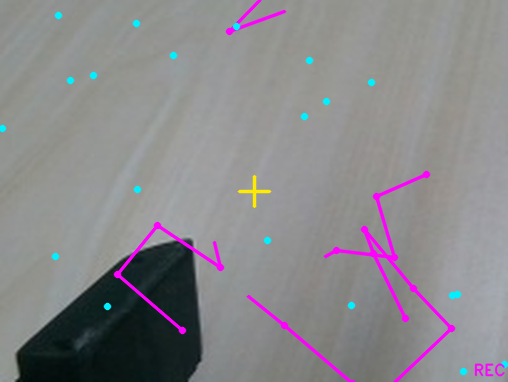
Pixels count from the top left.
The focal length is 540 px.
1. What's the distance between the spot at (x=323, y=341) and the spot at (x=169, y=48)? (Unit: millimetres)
132mm.
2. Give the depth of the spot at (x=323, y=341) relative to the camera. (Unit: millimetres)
136mm.
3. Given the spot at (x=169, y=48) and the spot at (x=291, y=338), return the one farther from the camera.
The spot at (x=169, y=48).
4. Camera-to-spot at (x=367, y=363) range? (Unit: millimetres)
130mm.
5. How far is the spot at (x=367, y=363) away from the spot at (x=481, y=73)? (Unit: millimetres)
110mm.
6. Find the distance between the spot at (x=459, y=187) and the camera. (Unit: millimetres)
154mm.
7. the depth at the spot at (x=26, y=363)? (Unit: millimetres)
68mm.
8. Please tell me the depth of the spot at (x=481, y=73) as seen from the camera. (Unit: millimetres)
179mm.
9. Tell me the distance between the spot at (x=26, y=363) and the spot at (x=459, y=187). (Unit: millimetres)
125mm.
